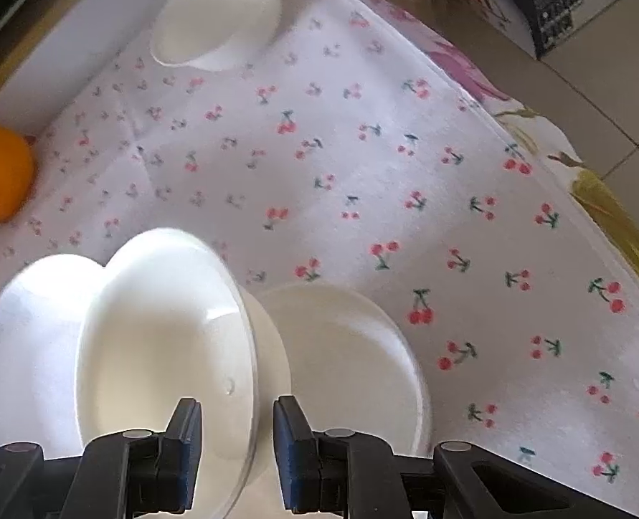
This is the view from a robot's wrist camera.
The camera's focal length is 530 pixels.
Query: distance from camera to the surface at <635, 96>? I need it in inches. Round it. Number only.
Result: 21
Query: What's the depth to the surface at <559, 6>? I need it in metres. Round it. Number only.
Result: 0.56
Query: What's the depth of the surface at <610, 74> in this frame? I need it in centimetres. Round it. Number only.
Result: 56
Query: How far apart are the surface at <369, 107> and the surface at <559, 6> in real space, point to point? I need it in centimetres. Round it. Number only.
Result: 43
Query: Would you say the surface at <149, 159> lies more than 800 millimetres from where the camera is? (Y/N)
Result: N
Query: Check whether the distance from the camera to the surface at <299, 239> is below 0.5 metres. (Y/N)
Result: Y
